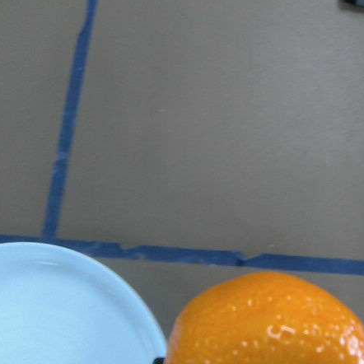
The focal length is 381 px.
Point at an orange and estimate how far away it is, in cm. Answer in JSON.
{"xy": [270, 322], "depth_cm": 14.5}
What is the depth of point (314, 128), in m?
0.274
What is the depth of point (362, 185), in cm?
26.3
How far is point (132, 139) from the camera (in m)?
0.269
